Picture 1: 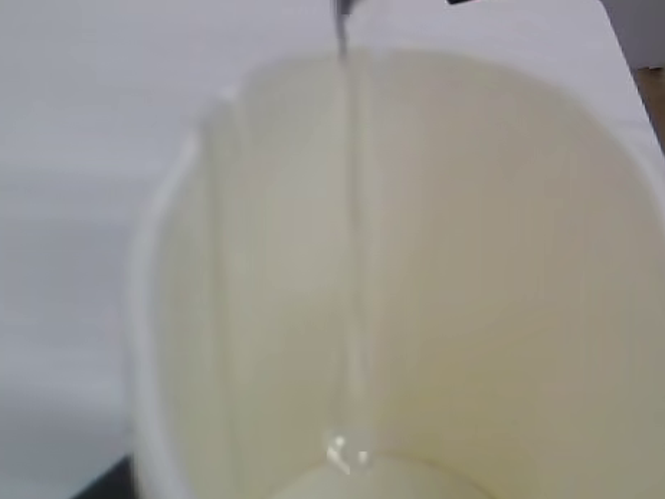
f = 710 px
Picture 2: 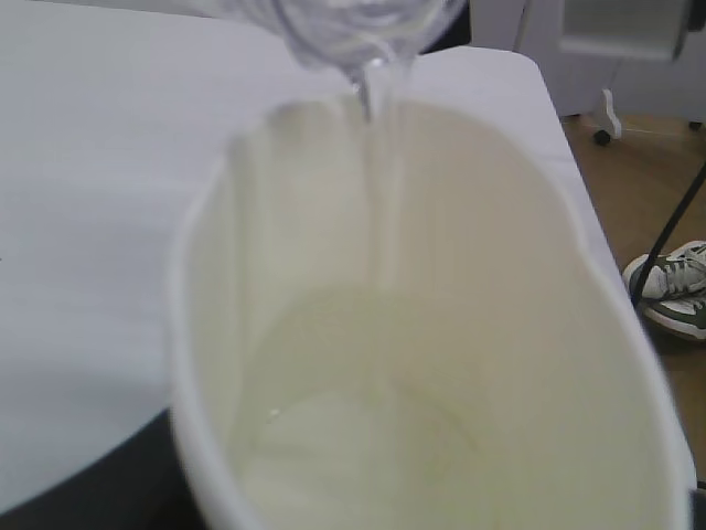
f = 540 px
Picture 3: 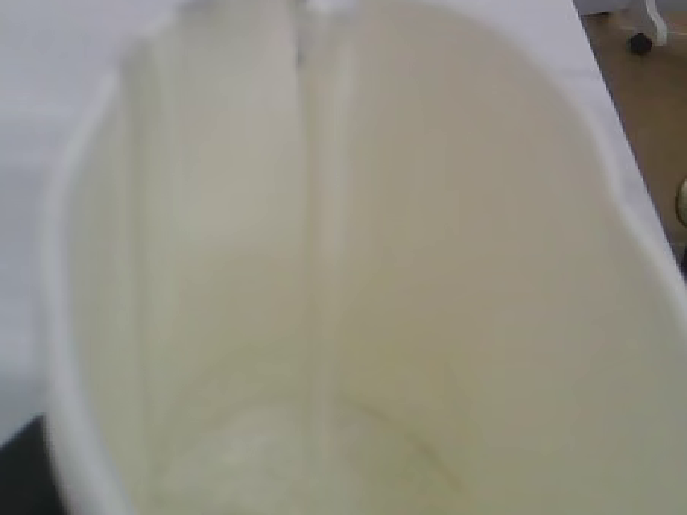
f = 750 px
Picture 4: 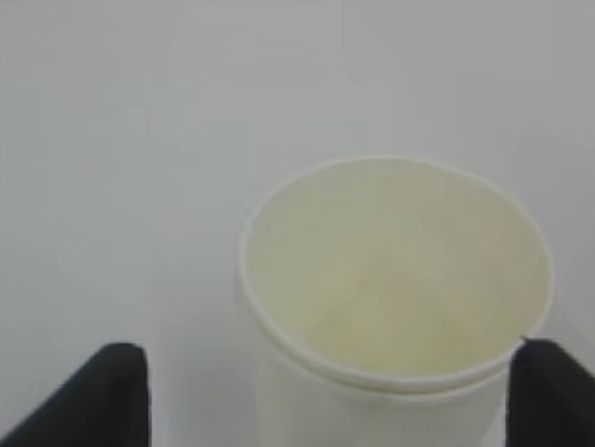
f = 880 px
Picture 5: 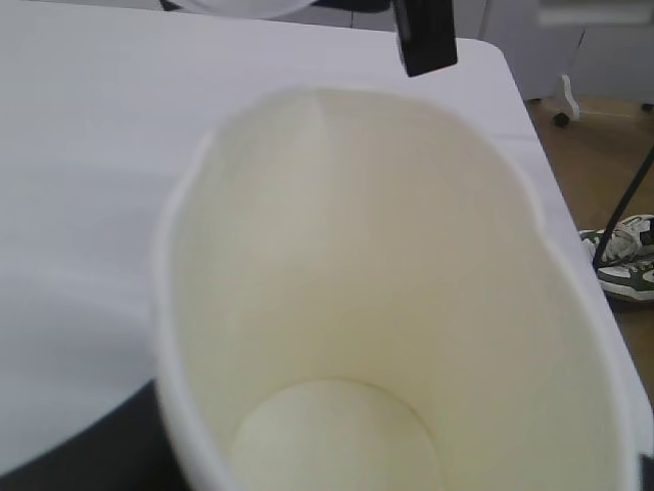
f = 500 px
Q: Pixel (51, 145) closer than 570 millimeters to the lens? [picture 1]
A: yes
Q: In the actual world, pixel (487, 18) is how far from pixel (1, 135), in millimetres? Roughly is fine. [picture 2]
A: 1436 millimeters
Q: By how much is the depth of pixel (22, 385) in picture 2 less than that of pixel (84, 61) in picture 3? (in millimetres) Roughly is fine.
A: 112 millimeters
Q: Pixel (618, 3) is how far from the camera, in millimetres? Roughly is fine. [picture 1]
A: 1570 millimeters
